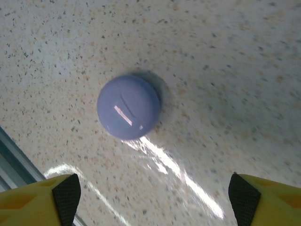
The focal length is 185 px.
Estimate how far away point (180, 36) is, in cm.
13.3
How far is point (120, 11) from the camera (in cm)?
14.3
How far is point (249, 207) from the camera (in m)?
0.075
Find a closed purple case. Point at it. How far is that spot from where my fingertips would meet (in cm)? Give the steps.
Where the fingertips would meet: pixel (153, 183), depth ≈ 9.3 cm
Closed purple case: pixel (128, 113), depth ≈ 13.1 cm
Forward = object depth - fingertip depth = 13.1 - 9.3 = 3.8 cm
Right of the fingertips ≈ -1.8 cm
Down from the fingertips ≈ -3.5 cm
Distance = √(forward² + right² + down²) = √(3.8² + (-1.8)² + (-3.5)²) = 5.5 cm
